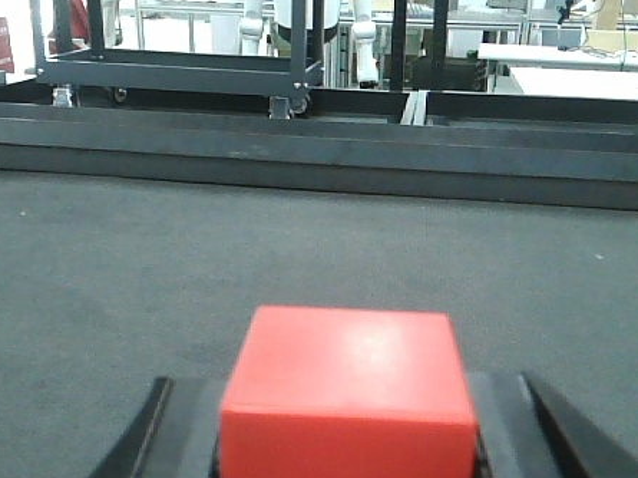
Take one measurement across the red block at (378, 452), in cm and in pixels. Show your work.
Physical size ≈ 3.1 cm
Edge pixels: (221, 452), (473, 452)
Size in the image = 473 − 221 = 252 px
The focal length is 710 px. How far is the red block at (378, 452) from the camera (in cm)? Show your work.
Depth = focal length × physical size / size in the image = 710 × 3.1 / 252 = 8.7 cm
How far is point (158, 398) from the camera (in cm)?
10.1
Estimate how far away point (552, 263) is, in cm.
77.8
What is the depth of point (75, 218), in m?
0.875
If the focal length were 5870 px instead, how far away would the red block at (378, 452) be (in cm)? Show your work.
Depth = focal length × physical size / size in the image = 5870 × 3.1 / 252 = 72.2 cm
